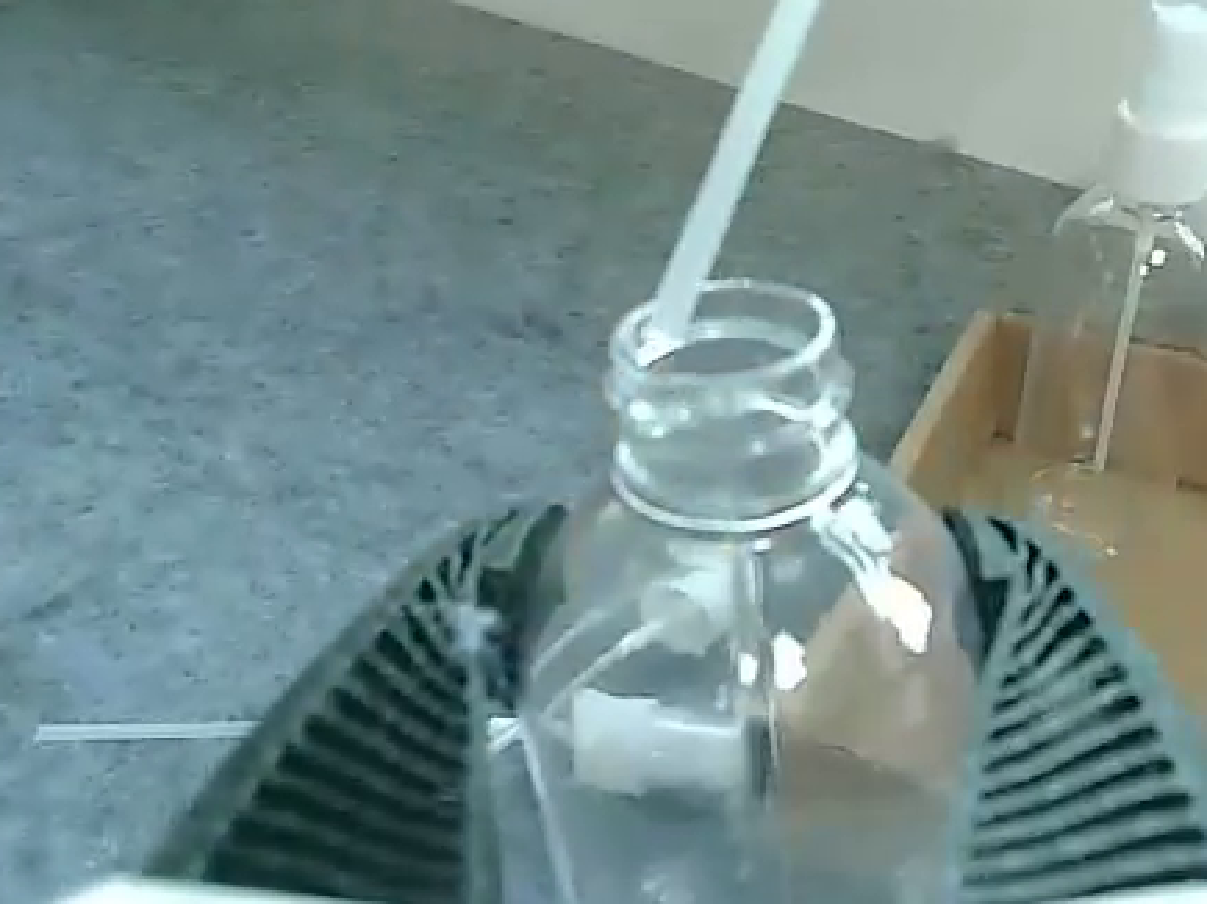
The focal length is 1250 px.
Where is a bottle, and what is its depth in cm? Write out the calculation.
Location: (747, 694)
Edges: (545, 610), (974, 639)
Apparent size = √((974 − 545)² + (639 − 610)²) = 430 px
Physical size ≈ 3.6 cm
Distance from the camera = focal length × physical size ÷ apparent size = 1250 × 3.6 ÷ 430 = 10.5 cm
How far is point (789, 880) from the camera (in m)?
0.104
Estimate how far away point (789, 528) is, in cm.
9.8
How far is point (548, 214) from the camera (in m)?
0.460
